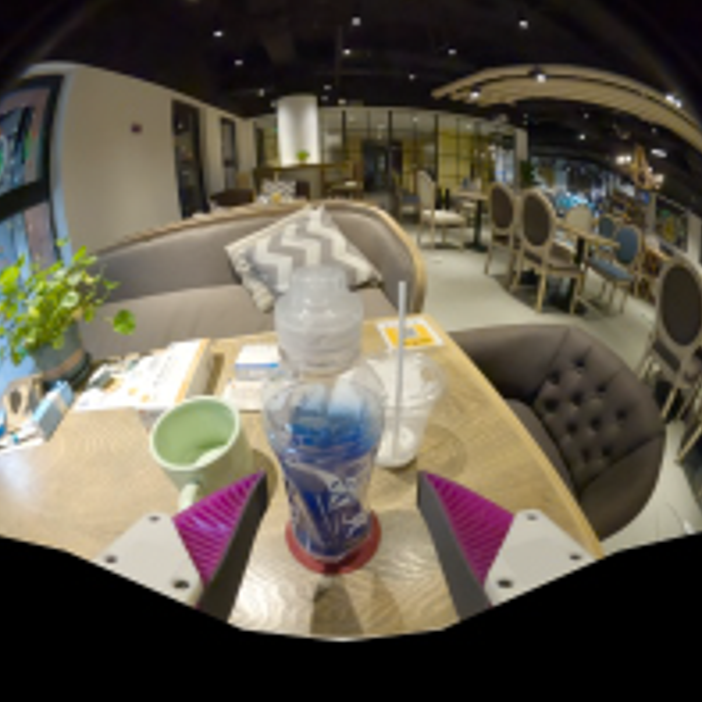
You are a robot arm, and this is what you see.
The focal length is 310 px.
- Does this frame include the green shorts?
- no
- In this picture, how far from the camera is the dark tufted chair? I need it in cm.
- about 58.0 centimeters
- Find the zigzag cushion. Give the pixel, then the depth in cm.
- (301, 247), 115.7 centimeters
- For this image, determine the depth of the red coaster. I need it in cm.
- about 23.8 centimeters
